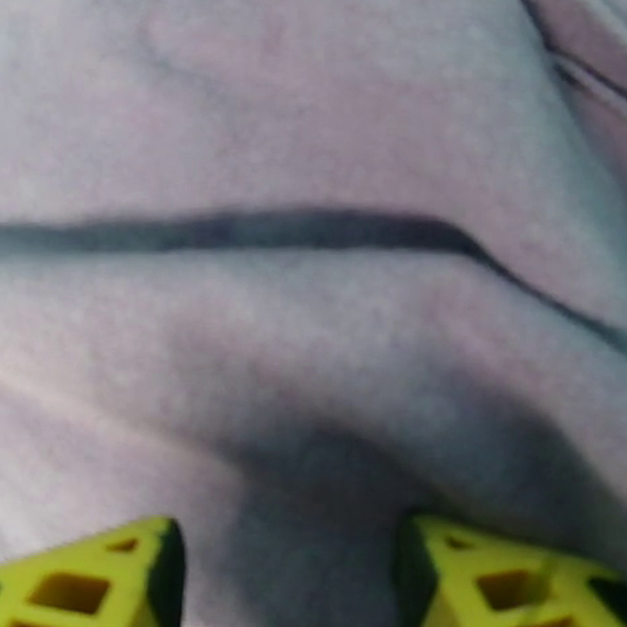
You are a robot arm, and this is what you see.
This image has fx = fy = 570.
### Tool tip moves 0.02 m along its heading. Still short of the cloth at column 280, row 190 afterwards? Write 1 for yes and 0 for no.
1

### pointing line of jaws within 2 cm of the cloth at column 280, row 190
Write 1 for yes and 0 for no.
0

